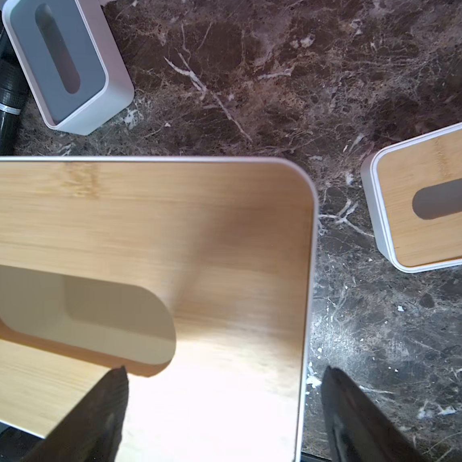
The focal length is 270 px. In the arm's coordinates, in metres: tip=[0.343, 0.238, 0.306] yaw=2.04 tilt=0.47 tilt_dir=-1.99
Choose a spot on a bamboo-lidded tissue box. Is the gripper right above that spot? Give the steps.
Bamboo-lidded tissue box: pixel (87, 266)
Going straight down, the gripper lands at: (228, 371)
Error right in the picture ≈ -0.063 m
Error up in the picture ≈ 0.032 m
Picture right, in the arm's axes = (cos(yaw), sin(yaw)) = (cos(2.04), sin(2.04)) = (-0.452, 0.892)
Picture up, in the arm's axes = (-sin(yaw), cos(yaw)) = (-0.892, -0.452)
Move = error right × picture right + error up × picture up = -0.063 × (-0.452, 0.892) + 0.032 × (-0.892, -0.452) = (0.000, -0.071) m
Goal = tip + move = (0.343, 0.238) + (0.000, -0.071) = (0.343, 0.167) m
Length of the move = √(0.000² + (-0.071)²) = 0.071 m
Lined up (within 0.02 m)? 0.071 ≥ 0.02, so no
